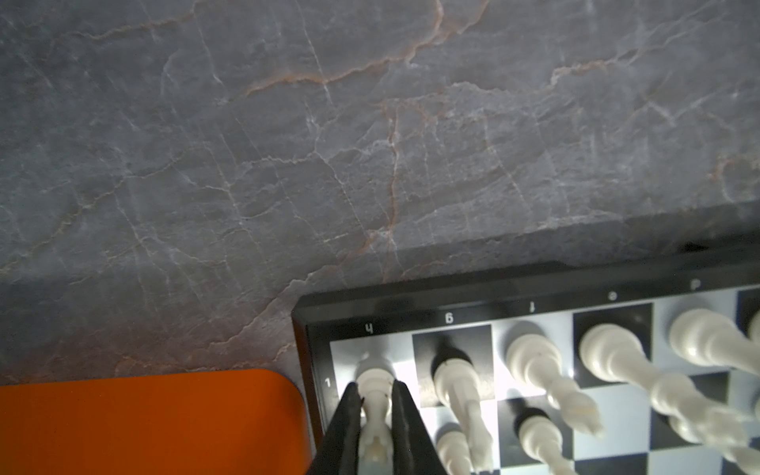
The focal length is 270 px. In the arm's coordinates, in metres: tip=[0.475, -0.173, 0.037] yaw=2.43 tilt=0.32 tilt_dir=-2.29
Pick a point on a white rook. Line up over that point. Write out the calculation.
White rook: pixel (372, 376)
Spot straight below the gripper: (375, 395)
Error right in the picture ~ -0.001 m
Error up in the picture ~ 0.000 m
Picture right, in the arm's axes = (cos(yaw), sin(yaw)) = (cos(2.43), sin(2.43)) = (-0.757, 0.653)
Picture up, in the arm's axes = (-sin(yaw), cos(yaw)) = (-0.653, -0.757)
Move = error right * picture right + error up * picture up = -0.001 * (-0.757, 0.653) + 0.000 * (-0.653, -0.757) = (0.001, -0.001) m
Target = tip + move = (0.475, -0.173) + (0.001, -0.001) = (0.476, -0.174) m
Length of the move = sqrt(0.001**2 + (-0.001)**2) = 0.001 m
Lined up already (within 0.02 m)? 0.001 < 0.02, so yes
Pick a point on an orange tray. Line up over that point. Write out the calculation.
Orange tray: pixel (143, 420)
Spot straight below the gripper: (375, 395)
Error right in the picture ~ -0.087 m
Error up in the picture ~ -0.011 m
Picture right, in the arm's axes = (cos(yaw), sin(yaw)) = (cos(2.43), sin(2.43)) = (-0.757, 0.653)
Picture up, in the arm's axes = (-sin(yaw), cos(yaw)) = (-0.653, -0.757)
Move = error right * picture right + error up * picture up = -0.087 * (-0.757, 0.653) + (-0.011) * (-0.653, -0.757) = (0.073, -0.048) m
Target = tip + move = (0.475, -0.173) + (0.073, -0.048) = (0.548, -0.221) m
Length of the move = sqrt(0.073**2 + (-0.048)**2) = 0.087 m
Lined up already (within 0.02 m)? 0.087 >= 0.02, so no
